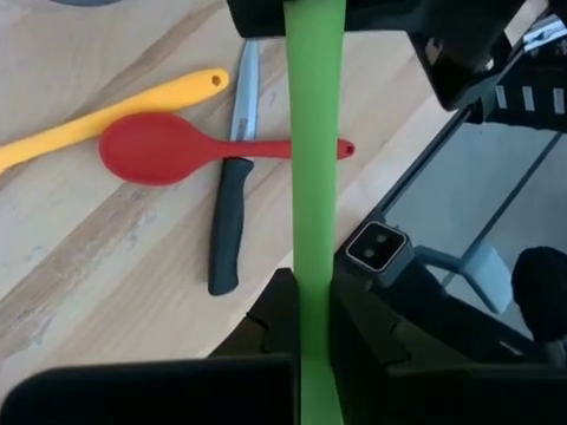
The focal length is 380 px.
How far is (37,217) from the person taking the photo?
21.3cm

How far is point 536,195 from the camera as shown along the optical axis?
8.343 feet

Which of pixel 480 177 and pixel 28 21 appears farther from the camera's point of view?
pixel 480 177

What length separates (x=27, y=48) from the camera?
191 millimetres

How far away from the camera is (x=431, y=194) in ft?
6.189

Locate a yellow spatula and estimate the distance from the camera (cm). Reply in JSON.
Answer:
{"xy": [25, 149], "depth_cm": 19.8}

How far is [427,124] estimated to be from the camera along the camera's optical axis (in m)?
0.385

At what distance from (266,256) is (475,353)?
567 mm

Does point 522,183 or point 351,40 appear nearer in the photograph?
point 351,40

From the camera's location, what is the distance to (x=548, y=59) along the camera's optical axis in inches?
21.66

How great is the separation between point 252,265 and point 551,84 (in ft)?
1.796

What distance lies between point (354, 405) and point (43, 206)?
0.210 m

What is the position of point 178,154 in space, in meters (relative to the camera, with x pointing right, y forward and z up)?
(-0.064, 0.235, 0.036)

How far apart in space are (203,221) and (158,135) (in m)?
0.073

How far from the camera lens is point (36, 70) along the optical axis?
195mm

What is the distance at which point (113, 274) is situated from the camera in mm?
247

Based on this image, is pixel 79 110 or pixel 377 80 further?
pixel 377 80

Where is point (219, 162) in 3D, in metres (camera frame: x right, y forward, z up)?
(-0.045, 0.268, 0.035)
